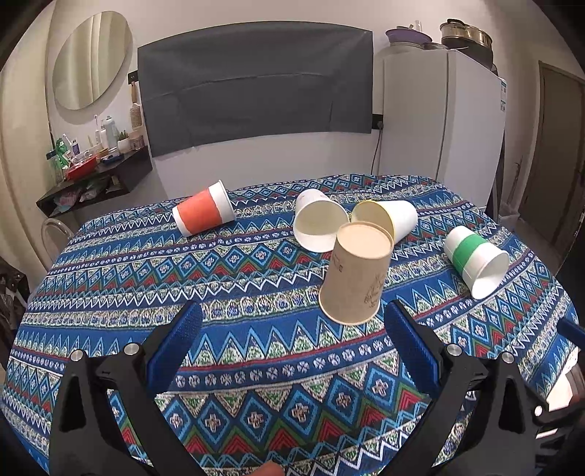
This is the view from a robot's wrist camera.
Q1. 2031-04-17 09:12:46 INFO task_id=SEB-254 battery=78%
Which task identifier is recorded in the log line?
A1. The recorded task identifier is SEB-254.

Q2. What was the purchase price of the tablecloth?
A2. The photo cannot show its price.

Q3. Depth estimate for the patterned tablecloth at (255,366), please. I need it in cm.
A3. ~18.0 centimeters

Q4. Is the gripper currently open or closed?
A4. It is open.

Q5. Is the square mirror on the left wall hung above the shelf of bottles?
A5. The mirror is oval, not square.

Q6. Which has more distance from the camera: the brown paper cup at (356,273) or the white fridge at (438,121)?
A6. The white fridge

